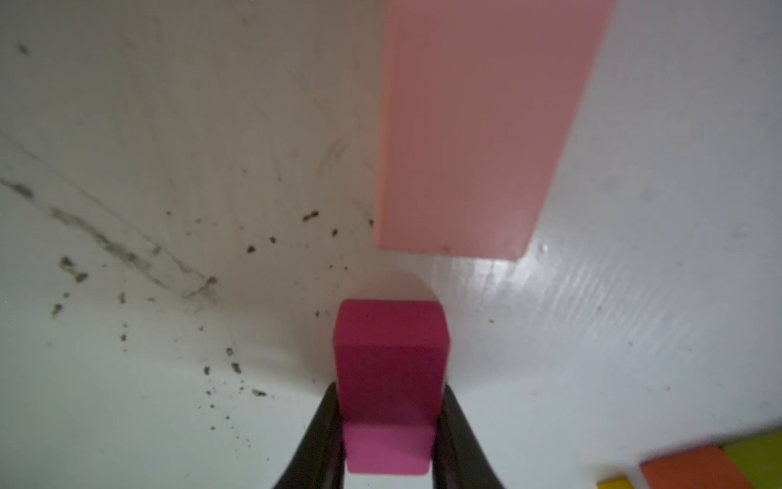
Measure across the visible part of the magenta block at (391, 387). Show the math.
True size ≈ 2.8 cm
Edges: (337, 386), (443, 388)
Apparent size = √((443 - 337)² + (388 - 386)²) = 106 px
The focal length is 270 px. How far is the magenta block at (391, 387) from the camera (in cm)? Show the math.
Depth = focal length × true size / apparent size = 270 × 2.8 / 106 = 7.1 cm
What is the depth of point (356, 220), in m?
0.07
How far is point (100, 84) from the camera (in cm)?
5.2
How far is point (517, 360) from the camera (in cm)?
8.8
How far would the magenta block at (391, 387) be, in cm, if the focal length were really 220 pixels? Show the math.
Depth = focal length × true size / apparent size = 220 × 2.8 / 106 = 5.8 cm
